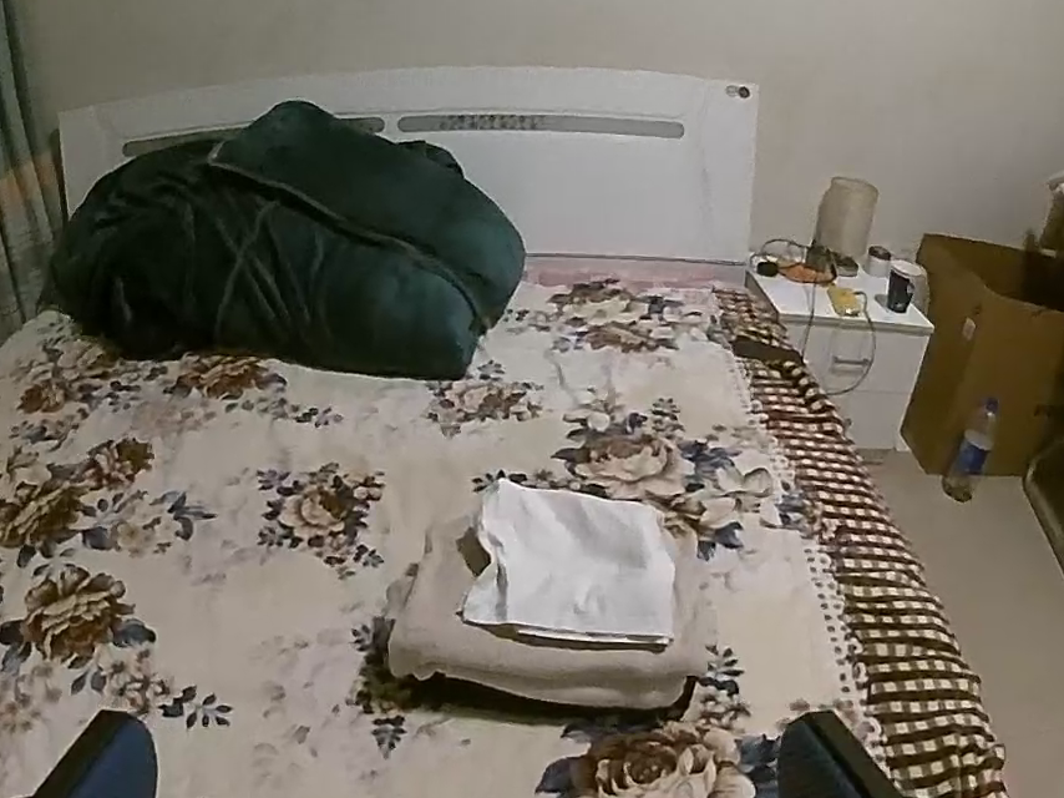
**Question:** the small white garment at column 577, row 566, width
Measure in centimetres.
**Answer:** Roughly 20 cm.

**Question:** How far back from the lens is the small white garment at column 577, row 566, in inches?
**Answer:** 31 in, roughly.

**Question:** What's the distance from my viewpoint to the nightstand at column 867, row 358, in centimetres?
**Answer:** The camera is 163 cm from the nightstand at column 867, row 358.

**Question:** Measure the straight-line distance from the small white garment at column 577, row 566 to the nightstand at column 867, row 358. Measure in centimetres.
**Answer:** Just about 126 cm.

